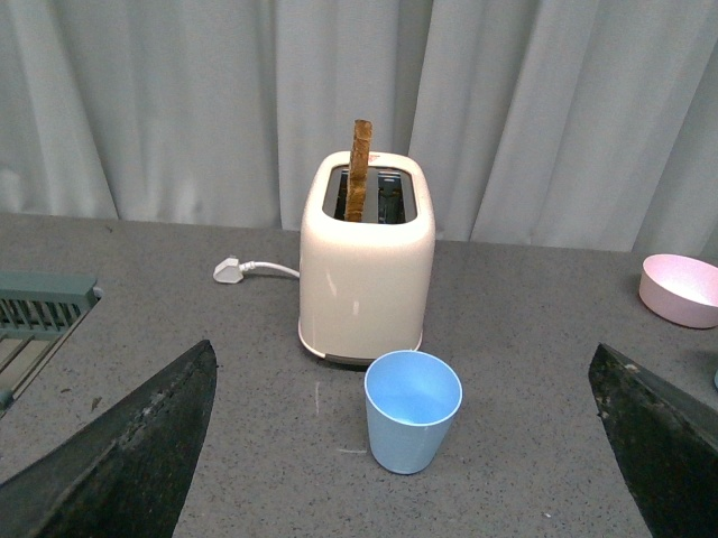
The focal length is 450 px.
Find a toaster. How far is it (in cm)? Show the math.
Pixel: (367, 270)
Opposite edges: (301, 256), (432, 260)
Apparent size = √((432 − 301)² + (260 − 256)²) = 131 px
Actual size ≈ 12.4 cm
Depth = focal length × actual size / apparent size = 450 × 12.4 / 131 = 42.6 cm
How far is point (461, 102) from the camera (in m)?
0.604
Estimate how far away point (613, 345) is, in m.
0.537
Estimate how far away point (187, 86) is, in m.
0.619
